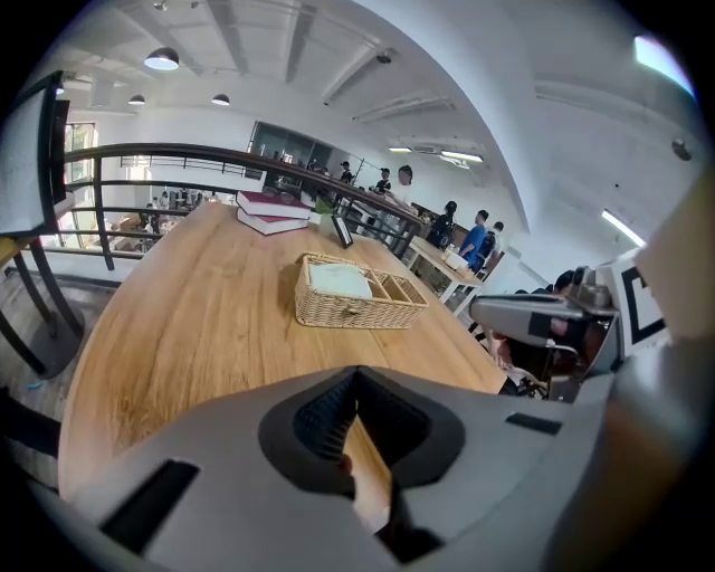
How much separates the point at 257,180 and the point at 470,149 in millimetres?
5793

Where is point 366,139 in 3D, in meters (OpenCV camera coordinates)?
(0.336, -5.026, 4.719)

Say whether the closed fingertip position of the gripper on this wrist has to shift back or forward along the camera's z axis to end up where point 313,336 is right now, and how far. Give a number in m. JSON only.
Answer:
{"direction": "forward", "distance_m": 0.191}

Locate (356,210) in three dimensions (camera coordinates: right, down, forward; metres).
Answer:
(-0.005, -1.275, 2.744)

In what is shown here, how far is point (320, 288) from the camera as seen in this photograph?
0.285 m

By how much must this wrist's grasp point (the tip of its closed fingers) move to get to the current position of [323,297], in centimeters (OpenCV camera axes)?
(-6.6, -3.1, 17.2)

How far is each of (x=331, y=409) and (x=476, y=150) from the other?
505.2 cm

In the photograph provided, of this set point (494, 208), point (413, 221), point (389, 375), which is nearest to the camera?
point (389, 375)

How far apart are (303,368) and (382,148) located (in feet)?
22.866

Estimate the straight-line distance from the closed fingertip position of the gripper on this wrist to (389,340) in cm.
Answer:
28.5

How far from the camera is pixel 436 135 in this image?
3372 mm

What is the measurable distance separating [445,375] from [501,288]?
4.848 m

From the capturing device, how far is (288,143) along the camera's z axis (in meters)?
4.117

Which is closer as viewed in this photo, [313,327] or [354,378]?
[354,378]

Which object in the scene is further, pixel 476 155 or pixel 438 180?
pixel 438 180

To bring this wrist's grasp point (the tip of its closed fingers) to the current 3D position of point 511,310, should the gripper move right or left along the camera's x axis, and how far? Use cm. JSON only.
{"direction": "right", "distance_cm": 11.6}

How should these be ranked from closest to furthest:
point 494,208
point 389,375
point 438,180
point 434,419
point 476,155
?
point 434,419, point 389,375, point 476,155, point 494,208, point 438,180

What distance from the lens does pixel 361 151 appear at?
4.938 meters

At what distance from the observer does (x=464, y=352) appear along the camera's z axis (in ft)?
1.493

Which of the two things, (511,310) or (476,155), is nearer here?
(511,310)

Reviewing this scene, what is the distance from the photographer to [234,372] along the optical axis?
18.8 centimetres

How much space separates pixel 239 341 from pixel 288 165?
99.9cm

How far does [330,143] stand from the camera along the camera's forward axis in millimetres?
4511

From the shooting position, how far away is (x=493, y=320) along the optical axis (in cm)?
12.0

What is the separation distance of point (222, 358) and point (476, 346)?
27.84 inches

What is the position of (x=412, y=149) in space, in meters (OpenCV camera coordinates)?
(1.719, -4.207, 4.236)

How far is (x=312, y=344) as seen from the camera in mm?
286
